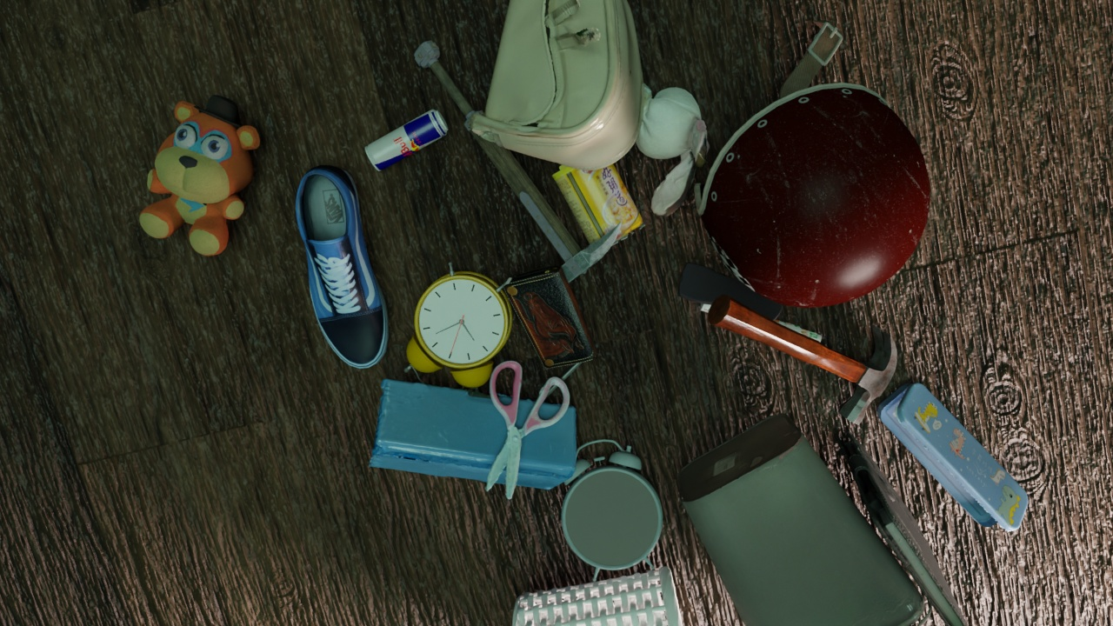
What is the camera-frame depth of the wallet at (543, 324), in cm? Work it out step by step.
Opposite edges: (530, 274), (570, 365)
Actual span across the line of sight ~ 11.5 cm
Span in pixels = sqrt((570 - 530)**2 + (365 - 274)**2) = 99 px
Focal length ~ 800 px
Distance = focal length * actual span / span in pixels = 800 * 11.5 / 99 = 92.9 cm
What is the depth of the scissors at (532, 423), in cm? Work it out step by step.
Opposite edges: (553, 377), (508, 499)
Actual span across the line of sight ~ 14.8 cm
Span in pixels = sqrt((553 - 508)**2 + (499 - 377)**2) = 130 px
Distance = focal length * actual span / span in pixels = 800 * 14.8 / 130 = 91.1 cm
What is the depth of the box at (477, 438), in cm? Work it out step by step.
Opposite edges: (377, 422), (576, 449)
Actual span across the line of sight ~ 23.8 cm
Span in pixels = sqrt((576 - 377)**2 + (449 - 422)**2) = 201 px
Distance = focal length * actual span / span in pixels = 800 * 23.8 / 201 = 94.7 cm
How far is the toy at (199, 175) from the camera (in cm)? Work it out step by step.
Opposite edges: (217, 95), (166, 238)
Actual span across the line of sight ~ 17.2 cm
Span in pixels = sqrt((217 - 166)**2 + (238 - 95)**2) = 152 px
Distance = focal length * actual span / span in pixels = 800 * 17.2 / 152 = 90.5 cm
